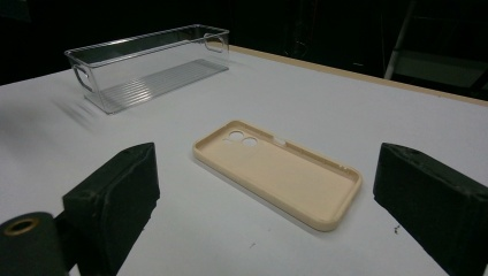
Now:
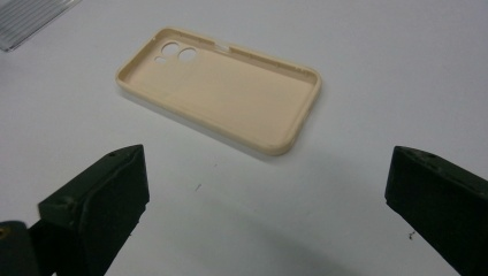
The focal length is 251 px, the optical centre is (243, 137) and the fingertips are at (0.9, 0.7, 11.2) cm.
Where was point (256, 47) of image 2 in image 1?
[306, 146]
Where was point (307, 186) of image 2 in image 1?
[354, 264]
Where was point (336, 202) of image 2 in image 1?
out of view
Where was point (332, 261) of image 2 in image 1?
out of view
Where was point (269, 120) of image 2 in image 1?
[318, 201]
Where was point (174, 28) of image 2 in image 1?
[242, 121]
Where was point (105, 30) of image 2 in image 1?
[186, 113]
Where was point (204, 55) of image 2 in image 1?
[263, 144]
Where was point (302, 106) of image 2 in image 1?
[346, 195]
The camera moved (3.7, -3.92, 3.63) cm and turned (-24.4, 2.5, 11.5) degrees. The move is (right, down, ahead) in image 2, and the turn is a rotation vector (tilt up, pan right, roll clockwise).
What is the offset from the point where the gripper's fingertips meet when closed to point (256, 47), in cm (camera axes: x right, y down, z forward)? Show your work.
Match in image 1: (306, 146)
Lens distortion: small
Without the rotation = (306, 146) rotated by (24.4, -2.5, -11.5) degrees = (289, 22)
Disparity in x = 289 − 256 = 33 px
Pixels from centre = 289 − 243 = 46 px
Depth = (focal length × move right − pixels from centre × move ahead) ÷ disparity = (251 × 3.7 − 46 × 3.63) ÷ 33 = (928.7 − 166.98) ÷ 33 = 761.72 ÷ 33 = 23.1 cm
Right of the camera = (x − centre x) × depth ÷ focal length = (256 − 243) × 23.1 ÷ 251 = 1.2 cm
Down from the camera = (y − centre y) × depth ÷ focal length = (47 − 137) × 23.1 ÷ 251 = -8.3 cm
Offset = (right, down, depth) − fingertips = (1.2, -8.3, 23.1) − (0.9, 0.7, 11.2) = (0.3, -9.0, 11.9) cm
If I closed now, would that point be between the fingertips? no
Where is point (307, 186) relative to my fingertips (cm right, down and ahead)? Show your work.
Match in image 1: (354, 264)
Lens distortion: small
Without the rotation = (354, 264) rotated by (24.4, -2.5, -11.5) degrees = (342, 127)
Disparity in y = 127 − 186 = -59 px
Pixels from centre = 127 − 137 = -10 px
Depth = (focal length × move down − pixels from centre × move ahead) ÷ disparity = (251 × (-3.92) − (-10) × 3.63) ÷ (-59) = (-983.92 − (-36.3)) ÷ (-59) = -947.62 ÷ (-59) = 16.1 cm
Right of the camera = (x − centre x) × depth ÷ focal length = (307 − 243) × 16.1 ÷ 251 = 4.1 cm
Down from the camera = (y − centre y) × depth ÷ focal length = (186 − 137) × 16.1 ÷ 251 = 3.1 cm
Offset = (right, down, depth) − fingertips = (4.1, 3.1, 16.1) − (0.9, 0.7, 11.2) = (3.2, 2.4, 4.9) cm
If I closed now, would that point be between the fingertips? no
